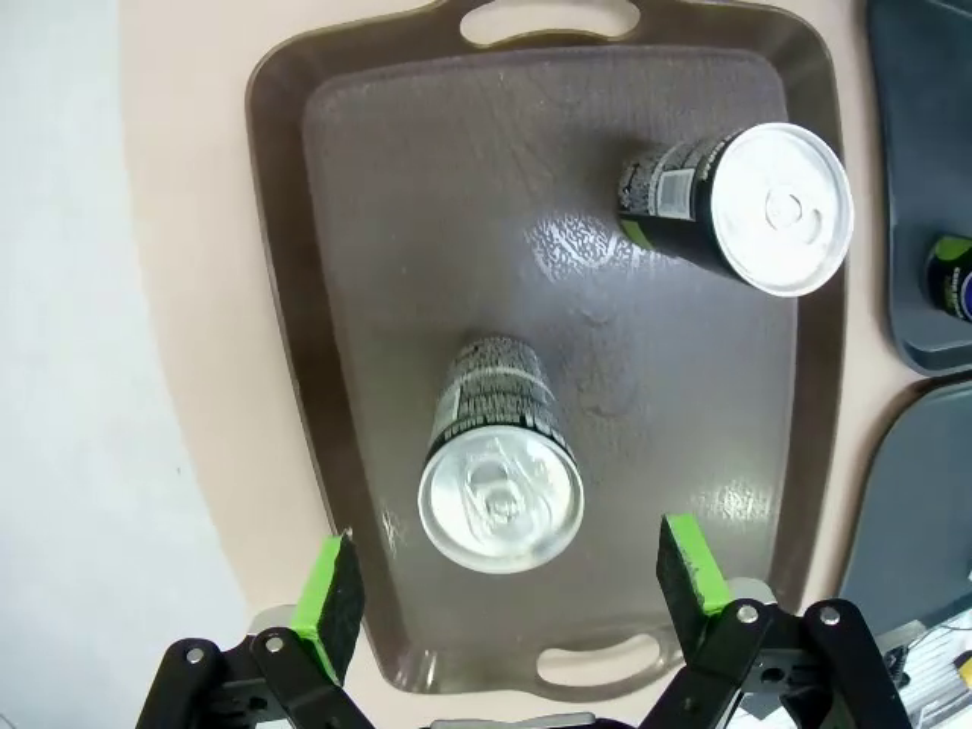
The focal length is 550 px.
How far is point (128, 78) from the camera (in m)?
0.21
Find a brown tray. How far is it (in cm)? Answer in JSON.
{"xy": [436, 173], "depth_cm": 24.1}
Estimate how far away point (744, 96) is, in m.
0.23
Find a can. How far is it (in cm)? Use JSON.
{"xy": [501, 492], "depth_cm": 16.8}
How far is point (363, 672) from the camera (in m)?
0.36
